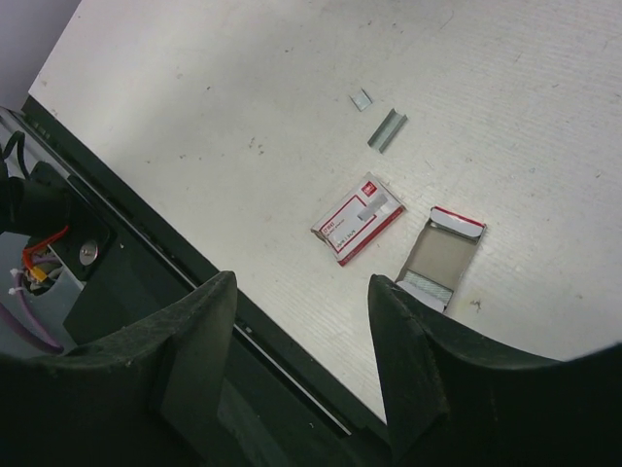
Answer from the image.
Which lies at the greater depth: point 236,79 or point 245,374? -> Point 236,79 is deeper.
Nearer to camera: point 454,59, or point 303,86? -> Point 454,59, I think.
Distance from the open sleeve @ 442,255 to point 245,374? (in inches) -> Just about 7.5 in.
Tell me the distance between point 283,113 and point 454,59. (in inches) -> ~6.1 in
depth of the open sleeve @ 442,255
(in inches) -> Roughly 10.9 in.
